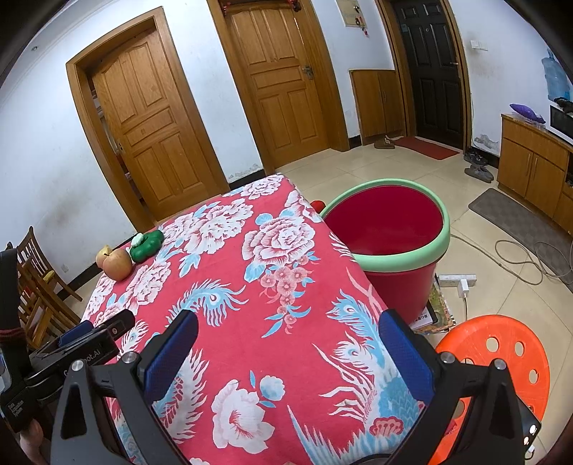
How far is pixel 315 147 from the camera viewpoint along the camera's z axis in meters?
2.26

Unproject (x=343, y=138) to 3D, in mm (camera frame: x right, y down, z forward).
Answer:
(596, -1170, 2062)

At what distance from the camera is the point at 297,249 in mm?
298

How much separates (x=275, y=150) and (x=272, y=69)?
0.88 m

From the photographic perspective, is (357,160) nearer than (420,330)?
No

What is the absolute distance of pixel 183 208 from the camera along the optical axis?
206.5 centimetres

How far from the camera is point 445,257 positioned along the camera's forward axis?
2.690 feet

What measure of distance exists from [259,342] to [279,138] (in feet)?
7.23

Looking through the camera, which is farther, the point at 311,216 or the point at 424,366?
the point at 311,216

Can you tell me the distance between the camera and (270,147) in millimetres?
2052

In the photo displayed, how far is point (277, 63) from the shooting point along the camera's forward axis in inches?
62.03

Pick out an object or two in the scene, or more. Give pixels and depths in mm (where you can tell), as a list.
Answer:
- orange stool (506, 331)
- red bucket (390, 232): 468 mm

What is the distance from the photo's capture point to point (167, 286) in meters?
0.32

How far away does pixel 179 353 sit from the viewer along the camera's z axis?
87 mm

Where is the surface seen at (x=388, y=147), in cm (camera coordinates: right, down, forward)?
(106.6, -106.9, 195.6)

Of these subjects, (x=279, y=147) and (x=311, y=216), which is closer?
(x=311, y=216)

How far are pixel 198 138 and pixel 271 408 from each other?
1.90 m

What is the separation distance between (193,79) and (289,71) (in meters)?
0.96
